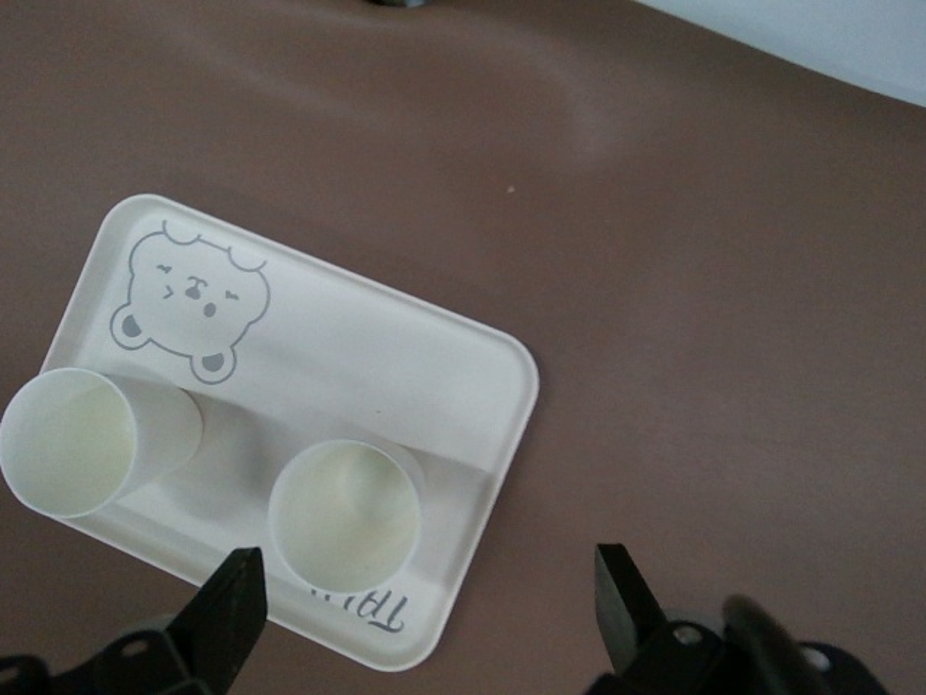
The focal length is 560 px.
To aim directly at the tray at pixel (376, 348), the end effector must shift, in its own camera frame, up.
The gripper's remaining advance to be level with the tray at pixel (376, 348) is 204 millimeters.
Relative to the end effector, the tray at pixel (376, 348) falls on the left.
